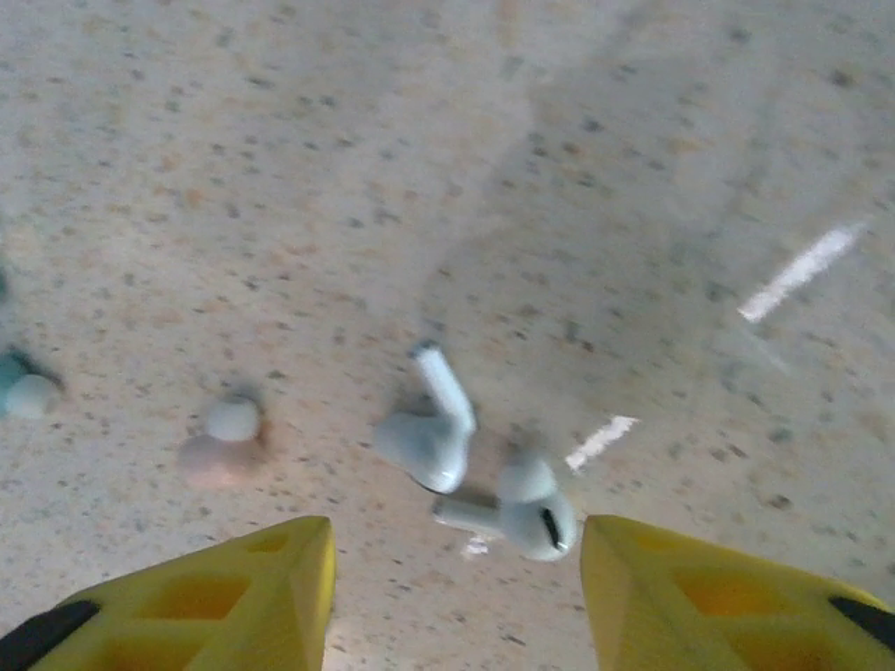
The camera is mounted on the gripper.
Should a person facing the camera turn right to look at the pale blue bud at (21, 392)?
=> yes
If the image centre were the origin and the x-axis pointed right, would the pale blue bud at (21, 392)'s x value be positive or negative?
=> negative
